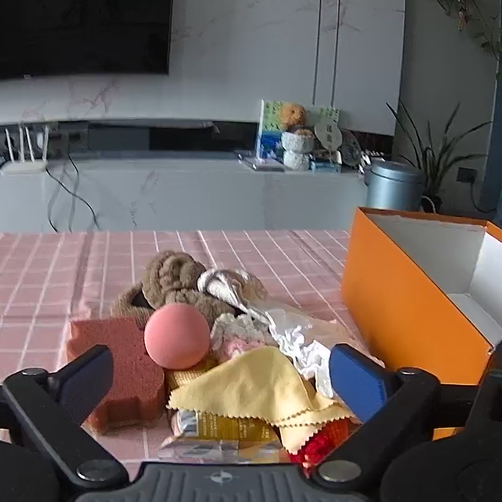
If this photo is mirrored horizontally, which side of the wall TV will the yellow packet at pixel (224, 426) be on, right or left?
left
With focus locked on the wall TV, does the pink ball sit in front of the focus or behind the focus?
in front of the focus
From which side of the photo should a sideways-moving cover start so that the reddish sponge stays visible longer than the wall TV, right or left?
left
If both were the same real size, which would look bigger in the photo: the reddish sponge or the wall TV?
the reddish sponge
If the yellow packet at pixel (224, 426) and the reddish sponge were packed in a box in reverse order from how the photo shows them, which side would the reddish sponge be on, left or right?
right
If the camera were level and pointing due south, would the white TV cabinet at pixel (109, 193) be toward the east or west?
east
